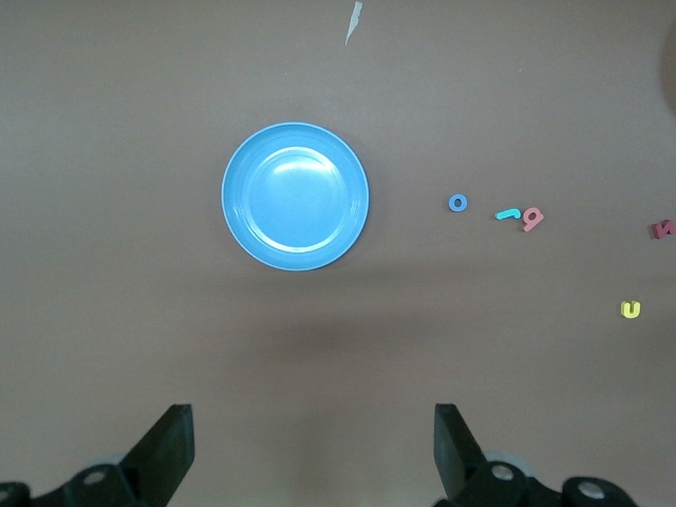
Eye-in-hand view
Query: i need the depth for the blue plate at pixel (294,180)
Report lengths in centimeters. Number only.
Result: 56.2
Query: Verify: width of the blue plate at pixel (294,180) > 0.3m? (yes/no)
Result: No.
